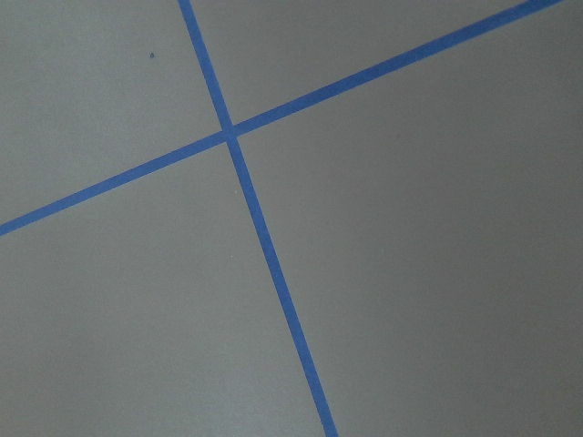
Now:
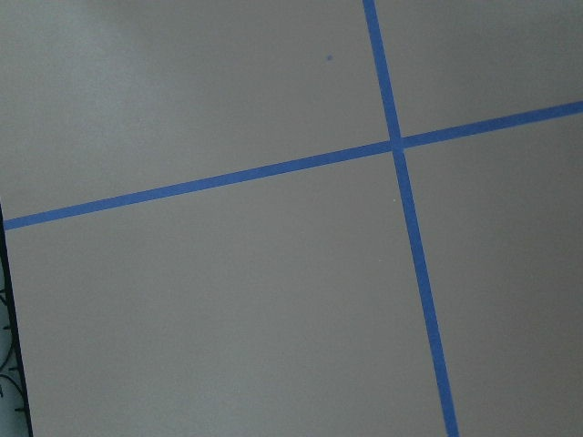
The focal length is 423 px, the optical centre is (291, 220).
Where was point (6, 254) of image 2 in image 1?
out of view
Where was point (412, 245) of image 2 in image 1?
[259, 235]
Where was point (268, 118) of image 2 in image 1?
[106, 129]
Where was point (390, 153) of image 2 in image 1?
[224, 144]
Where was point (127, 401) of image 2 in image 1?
[30, 423]
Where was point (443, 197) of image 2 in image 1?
[282, 180]
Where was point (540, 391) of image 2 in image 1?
[409, 370]
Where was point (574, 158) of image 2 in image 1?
[409, 116]
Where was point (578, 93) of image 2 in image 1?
[404, 43]
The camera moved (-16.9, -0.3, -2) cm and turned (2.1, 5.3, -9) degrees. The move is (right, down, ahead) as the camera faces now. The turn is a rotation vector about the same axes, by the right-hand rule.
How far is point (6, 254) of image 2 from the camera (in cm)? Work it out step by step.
Match in image 1: out of view, so can't triangulate
Depth by eye ≈ 42.7 cm
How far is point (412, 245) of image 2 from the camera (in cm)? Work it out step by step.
Match in image 1: (259, 235)
Lens distortion: small
Corrected for the turn = (259, 235) rotated by (-2.1, -5.3, 9) degrees = (216, 242)
Parallax in x = 216 - 412 = -196 px
Pixels from centre = 216 - 291 = -75 px
Depth = (focal length * move right - pixels from centre * move ahead) / parallax = (423 * (-16.9) - (-75) * (-2)) / (-196) = (-7148.7 - 150) / (-196) = -7298.7 / (-196) = 37.2 cm
